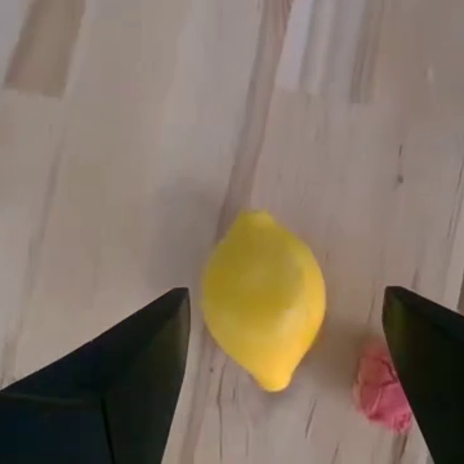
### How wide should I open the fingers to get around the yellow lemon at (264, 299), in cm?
4.3 cm

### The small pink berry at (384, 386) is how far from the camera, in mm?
142 mm

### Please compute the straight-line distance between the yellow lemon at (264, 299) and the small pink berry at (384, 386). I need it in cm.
5.3 cm

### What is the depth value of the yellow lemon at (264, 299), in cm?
13.1 cm

